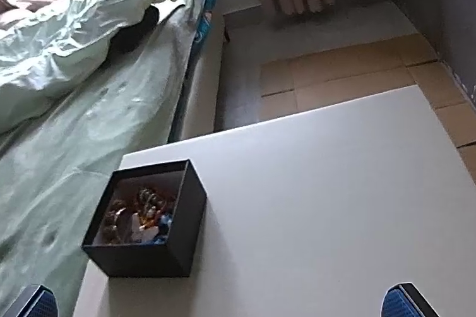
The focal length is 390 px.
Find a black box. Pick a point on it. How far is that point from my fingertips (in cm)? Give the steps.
Where the fingertips would meet: pixel (220, 284), depth ≈ 12.9 cm
Black box: pixel (168, 259), depth ≈ 36.0 cm
Ahead = object depth - fingertip depth = 36.0 - 12.9 = 23.1 cm
Right of the fingertips ≈ -4.8 cm
Down from the fingertips ≈ 4.2 cm
Distance = √(ahead² + right² + down²) = √(23.1² + (-4.8)² + 4.2²) = 24.0 cm
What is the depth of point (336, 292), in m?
0.312
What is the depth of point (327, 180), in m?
0.406
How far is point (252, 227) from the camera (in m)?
0.399
